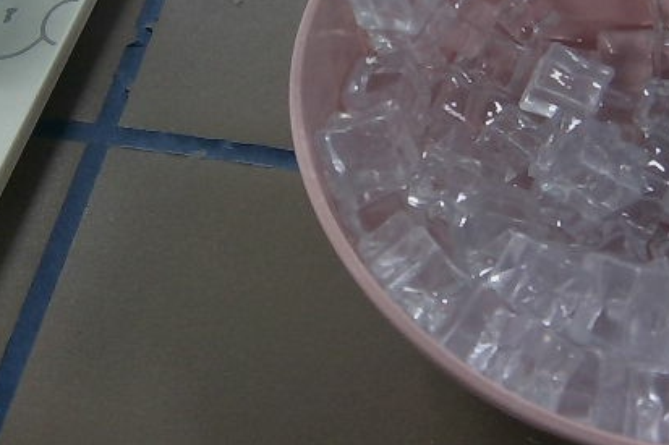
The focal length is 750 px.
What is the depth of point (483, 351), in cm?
19.9
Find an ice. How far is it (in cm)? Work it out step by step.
Location: (566, 80)
Edge pixels: (533, 73), (600, 102)
Span in the image = sqrt((600 - 533)^2 + (102 - 73)^2) = 73 px
Real span: about 2.5 cm
Depth = focal length * real span / span in the image = 750 * 2.5 / 73 = 25.7 cm
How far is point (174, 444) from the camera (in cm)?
25.8
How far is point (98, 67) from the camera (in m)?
0.345
